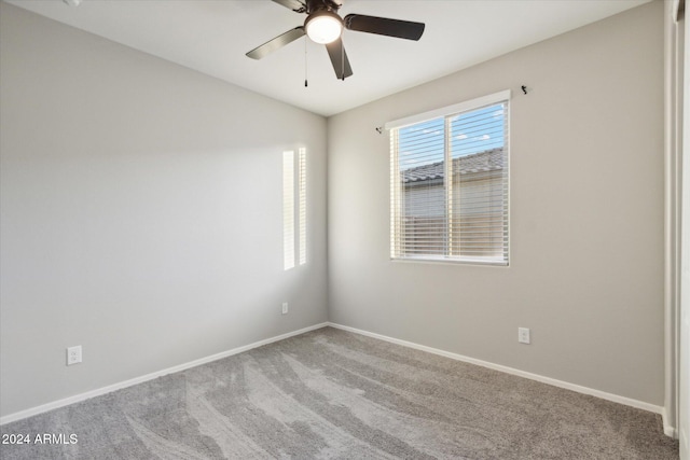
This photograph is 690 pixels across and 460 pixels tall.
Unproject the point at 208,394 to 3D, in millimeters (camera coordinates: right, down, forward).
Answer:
(-998, 1207, 2475)

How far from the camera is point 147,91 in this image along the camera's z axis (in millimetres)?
2729

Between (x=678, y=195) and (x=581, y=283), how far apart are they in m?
0.83

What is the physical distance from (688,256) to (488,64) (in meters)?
2.10

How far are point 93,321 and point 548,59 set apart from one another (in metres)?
3.89

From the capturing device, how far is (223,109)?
3227 millimetres

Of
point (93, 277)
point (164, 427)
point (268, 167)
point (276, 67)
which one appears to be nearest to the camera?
point (164, 427)

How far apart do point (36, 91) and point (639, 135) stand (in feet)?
13.0

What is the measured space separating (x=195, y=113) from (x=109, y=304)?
1726 mm

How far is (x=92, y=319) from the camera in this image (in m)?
2.44

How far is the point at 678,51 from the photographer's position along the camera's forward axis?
185 cm

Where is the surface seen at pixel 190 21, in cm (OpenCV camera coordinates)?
(-106, -143, 232)

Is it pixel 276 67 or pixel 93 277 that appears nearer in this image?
pixel 93 277

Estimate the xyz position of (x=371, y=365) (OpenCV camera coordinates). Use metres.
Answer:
(0.23, 1.20, 2.99)

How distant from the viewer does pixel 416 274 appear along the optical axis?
339 centimetres

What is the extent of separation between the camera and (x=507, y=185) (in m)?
2.81

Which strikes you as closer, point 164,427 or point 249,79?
point 164,427

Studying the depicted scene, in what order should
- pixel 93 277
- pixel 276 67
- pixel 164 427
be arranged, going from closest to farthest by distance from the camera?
pixel 164 427 → pixel 93 277 → pixel 276 67

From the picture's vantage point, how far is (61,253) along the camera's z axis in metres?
2.32

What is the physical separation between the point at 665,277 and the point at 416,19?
231 centimetres

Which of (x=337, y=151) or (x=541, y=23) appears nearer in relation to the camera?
(x=541, y=23)

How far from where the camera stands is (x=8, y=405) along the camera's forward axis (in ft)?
6.93

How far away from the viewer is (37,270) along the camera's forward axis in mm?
2219
